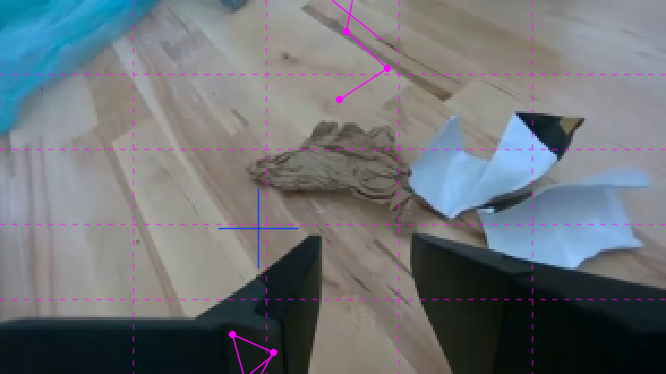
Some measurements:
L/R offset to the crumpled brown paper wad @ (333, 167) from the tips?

Left: 1.2 cm

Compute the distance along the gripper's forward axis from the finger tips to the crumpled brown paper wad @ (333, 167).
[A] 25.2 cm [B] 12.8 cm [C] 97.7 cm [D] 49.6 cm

[B]

